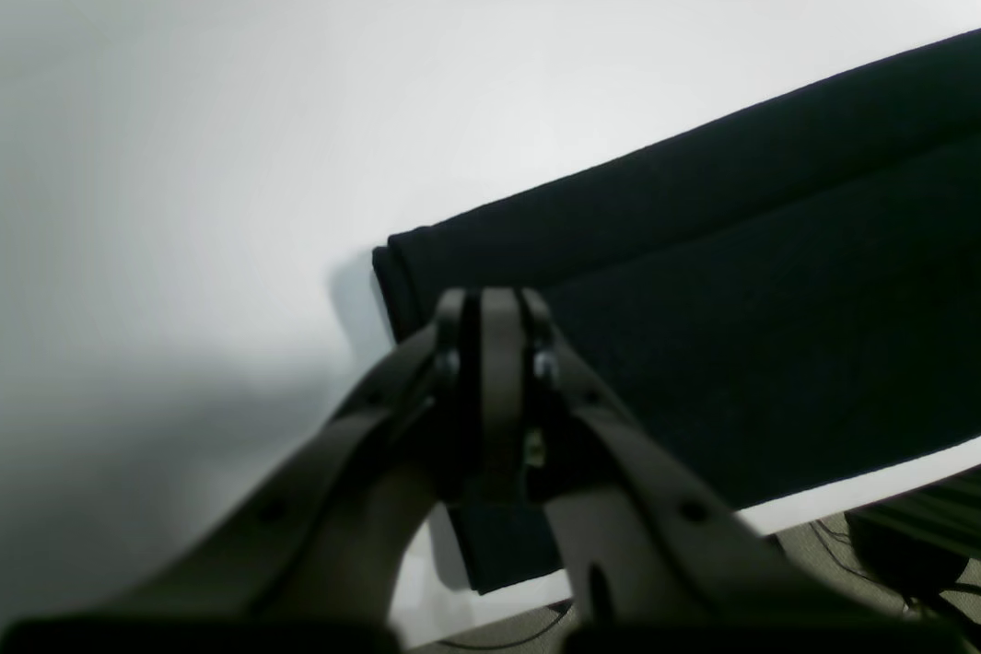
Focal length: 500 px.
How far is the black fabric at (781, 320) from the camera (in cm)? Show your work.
Actual size ≈ 16.6 cm
Edges: (712, 123), (837, 479)
Size in pixels = √((837 - 712)² + (479 - 123)²) = 377 px
Depth = focal length × actual size / size in pixels = 500 × 16.6 / 377 = 22.0 cm
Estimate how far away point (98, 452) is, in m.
0.24
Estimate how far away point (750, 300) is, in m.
0.22
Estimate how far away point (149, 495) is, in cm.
23.4
